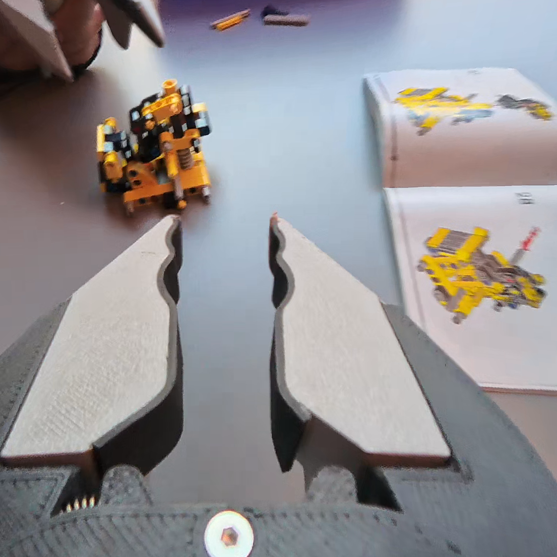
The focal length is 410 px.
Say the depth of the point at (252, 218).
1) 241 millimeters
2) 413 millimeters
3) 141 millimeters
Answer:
1
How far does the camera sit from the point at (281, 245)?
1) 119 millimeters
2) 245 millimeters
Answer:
1
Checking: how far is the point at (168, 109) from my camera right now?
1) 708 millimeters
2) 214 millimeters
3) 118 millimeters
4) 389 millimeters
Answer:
2
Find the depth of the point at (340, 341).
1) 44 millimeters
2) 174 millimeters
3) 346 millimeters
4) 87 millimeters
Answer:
4
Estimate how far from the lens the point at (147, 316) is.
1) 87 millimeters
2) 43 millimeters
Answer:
1
